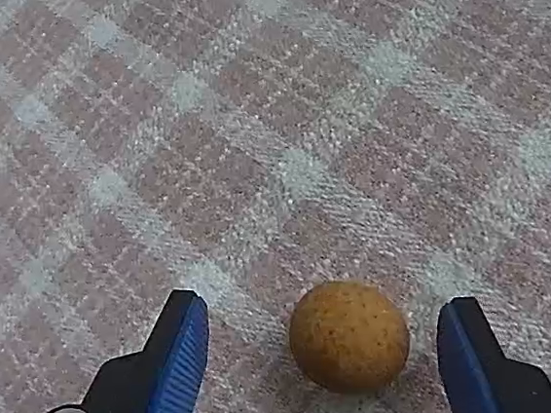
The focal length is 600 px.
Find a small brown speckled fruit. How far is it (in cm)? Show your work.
Location: (347, 326)
Edges: (289, 337), (408, 337)
Apparent span = 408 - 289 = 119 px
Physical span ≈ 2.6 cm
Distance from the camera = focal length · physical span / apparent span = 600 · 2.6 / 119 = 13.1 cm
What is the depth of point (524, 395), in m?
0.079
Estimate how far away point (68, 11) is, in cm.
21.1
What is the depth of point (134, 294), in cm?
15.8
